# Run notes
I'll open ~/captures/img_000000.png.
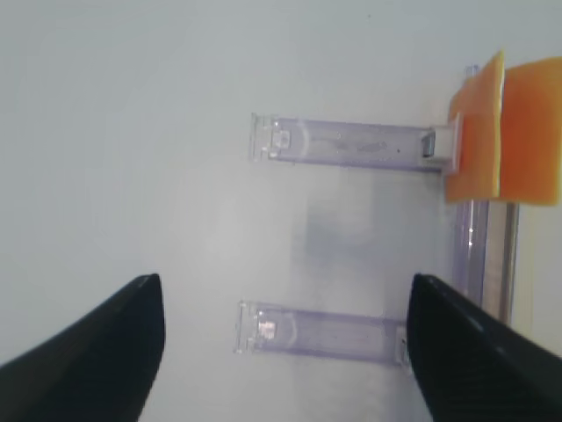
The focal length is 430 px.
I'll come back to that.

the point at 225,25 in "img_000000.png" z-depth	35.5cm.
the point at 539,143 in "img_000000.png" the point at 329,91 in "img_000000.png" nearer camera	The point at 539,143 in "img_000000.png".
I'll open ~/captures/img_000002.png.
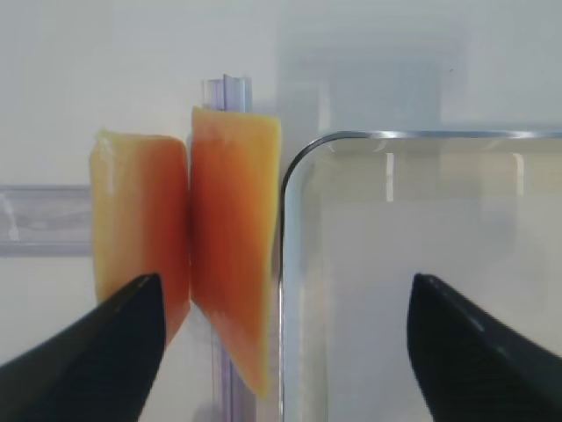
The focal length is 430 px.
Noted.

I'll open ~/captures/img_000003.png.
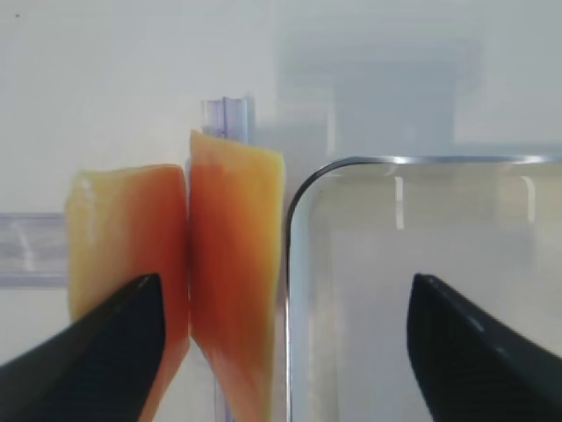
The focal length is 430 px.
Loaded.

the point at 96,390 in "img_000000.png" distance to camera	8.1cm.
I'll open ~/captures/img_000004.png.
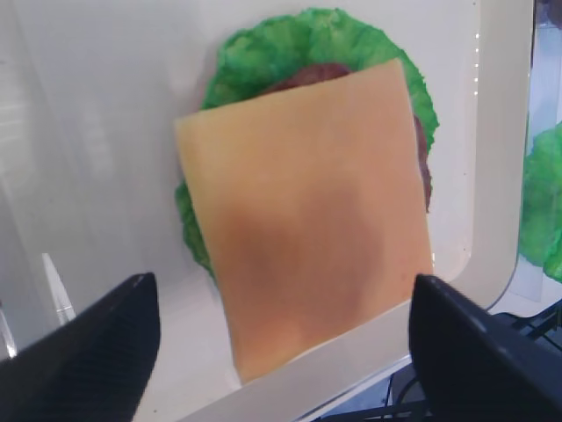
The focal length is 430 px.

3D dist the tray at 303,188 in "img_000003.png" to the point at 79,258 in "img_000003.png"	10.8cm.
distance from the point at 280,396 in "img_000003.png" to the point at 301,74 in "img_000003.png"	15.0cm.
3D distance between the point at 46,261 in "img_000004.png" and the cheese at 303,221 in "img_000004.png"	8.8cm.
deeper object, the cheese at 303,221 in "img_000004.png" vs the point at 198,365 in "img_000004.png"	The point at 198,365 in "img_000004.png".
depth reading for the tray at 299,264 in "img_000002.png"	21.6cm.
